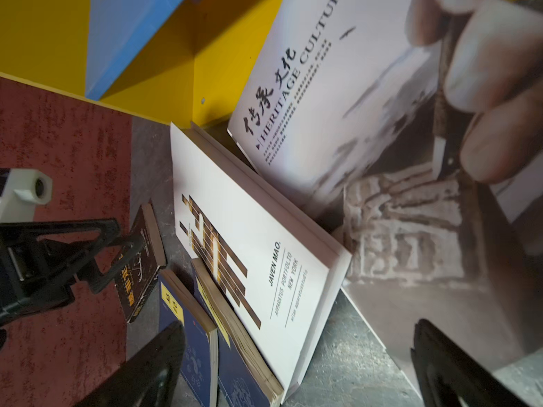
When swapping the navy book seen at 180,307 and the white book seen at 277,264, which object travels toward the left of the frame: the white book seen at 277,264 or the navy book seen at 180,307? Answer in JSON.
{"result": "the white book"}
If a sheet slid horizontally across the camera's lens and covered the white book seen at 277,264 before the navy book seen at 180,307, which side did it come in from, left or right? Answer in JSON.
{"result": "right"}
